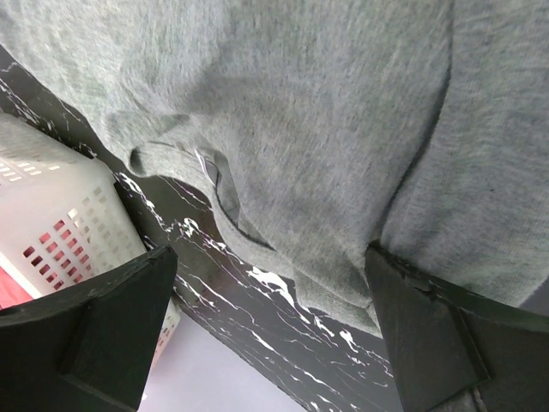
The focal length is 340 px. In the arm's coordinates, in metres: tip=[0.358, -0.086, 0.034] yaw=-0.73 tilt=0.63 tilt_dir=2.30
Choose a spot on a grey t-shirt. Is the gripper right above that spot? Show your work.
Grey t-shirt: pixel (340, 124)
Going straight down, the gripper lands at: (283, 239)
Gap right in the image ≈ 0.011 m
Gap up in the image ≈ 0.057 m
Image right, in the arm's axes = (cos(yaw), sin(yaw)) = (cos(-0.73), sin(-0.73)) = (0.745, -0.667)
Image up, in the arm's axes = (-sin(yaw), cos(yaw)) = (0.667, 0.745)
Move = gap right · image right + gap up · image up = 0.011 · (0.745, -0.667) + 0.057 · (0.667, 0.745) = (0.046, 0.035) m
Goal = tip + move = (0.358, -0.086) + (0.046, 0.035) = (0.404, -0.051) m
Length of the move = √(0.046² + 0.035²) = 0.058 m
Lined up (within 0.02 m)? 0.058 ≥ 0.02, so no
